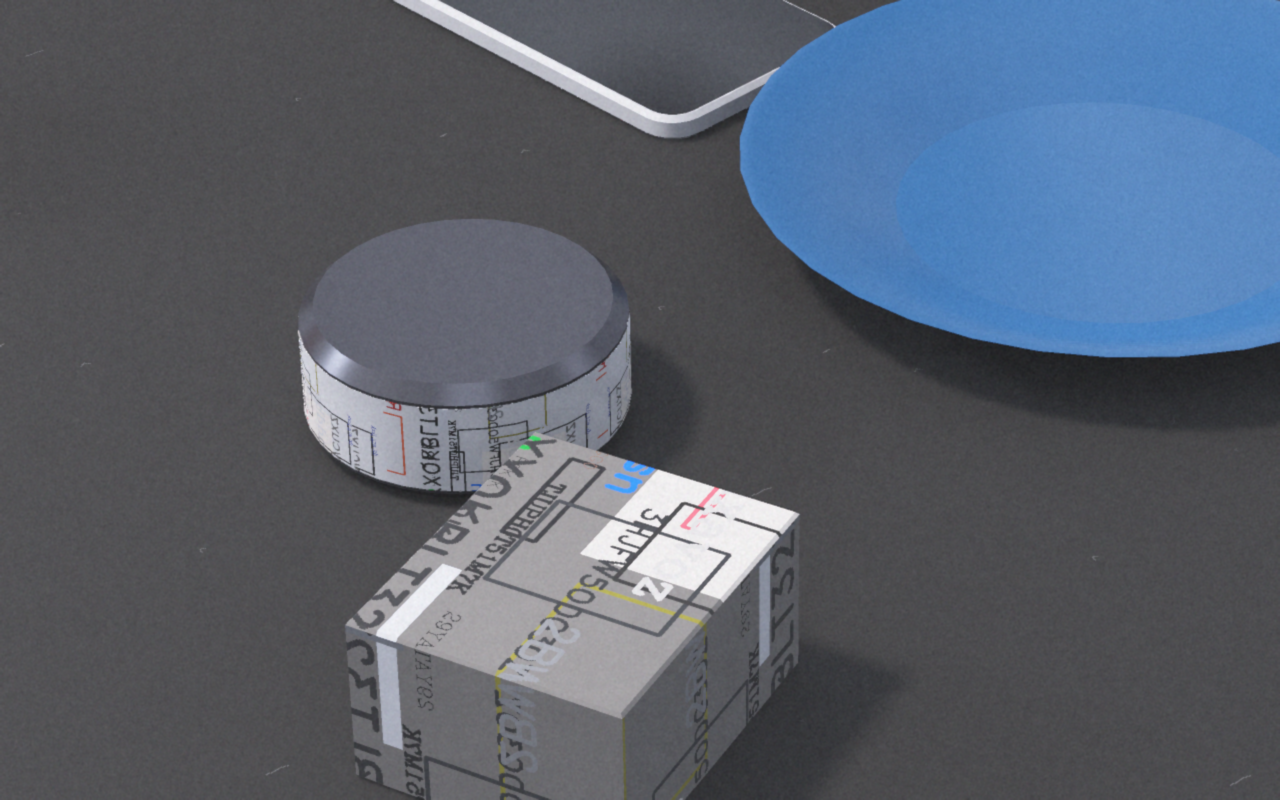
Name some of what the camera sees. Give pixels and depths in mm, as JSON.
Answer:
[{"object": "box", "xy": [575, 635], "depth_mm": 874}]

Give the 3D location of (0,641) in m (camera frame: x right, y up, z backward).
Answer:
(-0.155, -0.058, -0.949)

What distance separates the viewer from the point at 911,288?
1.049 meters

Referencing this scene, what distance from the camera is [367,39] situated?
3.900 feet

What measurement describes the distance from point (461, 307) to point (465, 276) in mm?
15

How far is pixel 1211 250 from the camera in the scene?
1.077 metres

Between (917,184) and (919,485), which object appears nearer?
(919,485)

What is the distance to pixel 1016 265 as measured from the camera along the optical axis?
107.2 centimetres

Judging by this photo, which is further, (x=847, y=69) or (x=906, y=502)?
(x=847, y=69)

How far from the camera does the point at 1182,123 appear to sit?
44.59 inches

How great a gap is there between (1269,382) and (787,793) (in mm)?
209

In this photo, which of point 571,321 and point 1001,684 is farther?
point 571,321

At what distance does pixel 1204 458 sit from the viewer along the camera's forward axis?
1.003 metres

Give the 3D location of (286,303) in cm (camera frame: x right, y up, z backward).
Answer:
(-9.6, 2.6, -107.0)

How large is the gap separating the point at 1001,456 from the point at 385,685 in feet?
0.654

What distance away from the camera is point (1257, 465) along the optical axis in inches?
39.39

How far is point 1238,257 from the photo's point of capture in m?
1.073

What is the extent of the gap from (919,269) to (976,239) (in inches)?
0.97
